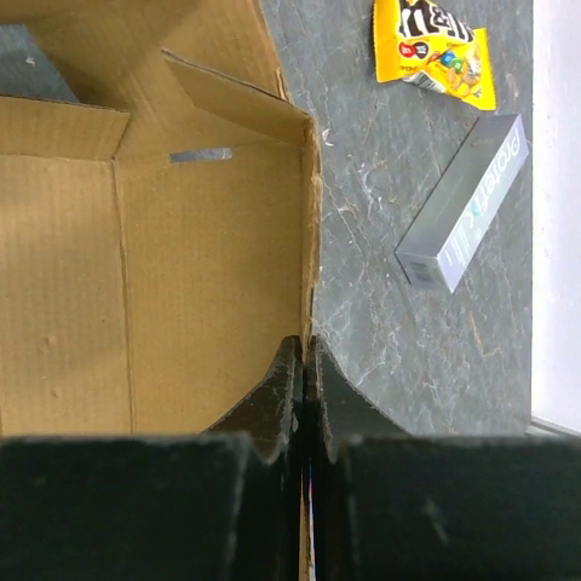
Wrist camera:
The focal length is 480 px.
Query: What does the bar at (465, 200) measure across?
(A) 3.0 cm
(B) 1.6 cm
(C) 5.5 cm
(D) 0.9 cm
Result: (C) 5.5 cm
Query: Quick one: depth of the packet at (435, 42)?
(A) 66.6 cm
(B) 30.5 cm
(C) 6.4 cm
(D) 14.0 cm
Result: (B) 30.5 cm
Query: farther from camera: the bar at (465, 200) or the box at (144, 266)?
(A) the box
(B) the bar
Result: (B) the bar
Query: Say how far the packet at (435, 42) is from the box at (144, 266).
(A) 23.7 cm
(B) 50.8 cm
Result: (A) 23.7 cm
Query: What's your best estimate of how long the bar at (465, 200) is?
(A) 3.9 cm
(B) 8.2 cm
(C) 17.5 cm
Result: (C) 17.5 cm
